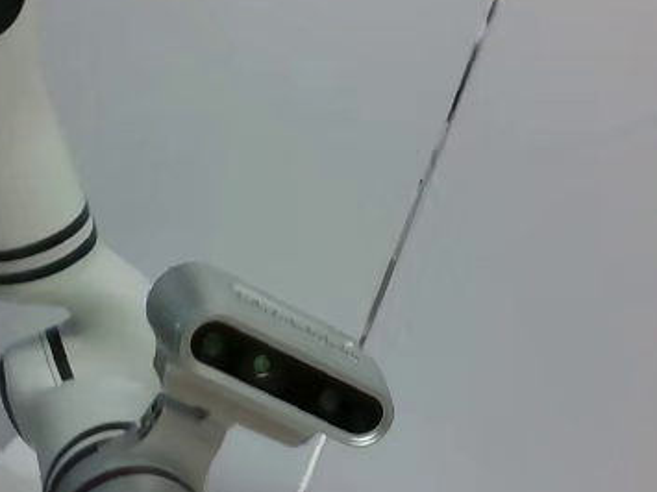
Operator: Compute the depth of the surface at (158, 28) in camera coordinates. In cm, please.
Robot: Looking through the camera, the surface at (158, 28) is about 77.6 cm away.
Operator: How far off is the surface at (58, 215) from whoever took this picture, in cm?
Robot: The surface at (58, 215) appears at a camera distance of 48.5 cm.
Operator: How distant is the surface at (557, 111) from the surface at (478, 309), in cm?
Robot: The Euclidean distance from the surface at (478, 309) to the surface at (557, 111) measures 14.5 cm.
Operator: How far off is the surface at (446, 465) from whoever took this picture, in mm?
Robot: From the viewpoint of this photo, the surface at (446, 465) is 811 mm away.
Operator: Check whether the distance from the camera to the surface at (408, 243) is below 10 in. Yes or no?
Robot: No
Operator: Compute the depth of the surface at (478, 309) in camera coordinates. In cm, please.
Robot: The distance between the lens and the surface at (478, 309) is 79.4 cm.
